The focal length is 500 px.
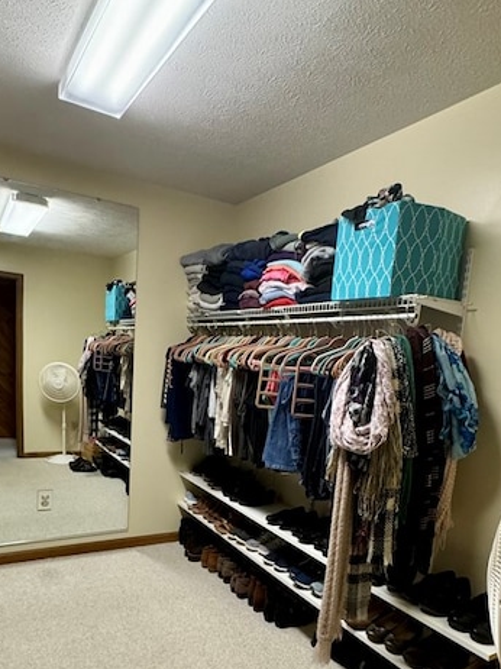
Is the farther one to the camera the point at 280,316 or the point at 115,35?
the point at 280,316

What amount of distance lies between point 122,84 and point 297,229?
1366 mm

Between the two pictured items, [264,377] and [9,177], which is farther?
[9,177]

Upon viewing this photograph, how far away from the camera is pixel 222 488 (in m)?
3.22

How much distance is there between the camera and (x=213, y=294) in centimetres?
337

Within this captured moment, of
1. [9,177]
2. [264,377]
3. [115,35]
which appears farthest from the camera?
[9,177]

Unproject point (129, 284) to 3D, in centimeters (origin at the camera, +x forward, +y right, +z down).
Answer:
(358, -84, -30)

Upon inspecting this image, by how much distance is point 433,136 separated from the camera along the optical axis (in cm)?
245

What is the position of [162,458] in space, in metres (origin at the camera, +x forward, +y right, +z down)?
(3.61, -0.66, 0.95)

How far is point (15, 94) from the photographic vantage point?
100 inches

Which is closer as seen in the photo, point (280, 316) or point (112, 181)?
point (280, 316)

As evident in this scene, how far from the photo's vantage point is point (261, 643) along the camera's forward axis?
224 cm

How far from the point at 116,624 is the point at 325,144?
273 cm

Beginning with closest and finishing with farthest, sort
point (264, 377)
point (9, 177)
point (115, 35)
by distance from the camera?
1. point (115, 35)
2. point (264, 377)
3. point (9, 177)

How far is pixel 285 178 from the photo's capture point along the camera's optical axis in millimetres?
3370

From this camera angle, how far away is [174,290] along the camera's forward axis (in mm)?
3687

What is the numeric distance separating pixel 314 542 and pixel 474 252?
4.86ft

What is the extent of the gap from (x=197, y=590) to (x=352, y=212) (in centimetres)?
225

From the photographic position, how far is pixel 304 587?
2.27 metres

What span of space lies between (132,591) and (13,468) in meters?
1.23

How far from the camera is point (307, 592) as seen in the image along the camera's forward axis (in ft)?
7.32

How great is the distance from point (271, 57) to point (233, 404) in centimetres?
154

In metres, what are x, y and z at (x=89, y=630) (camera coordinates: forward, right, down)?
(2.25, -0.82, 1.50)
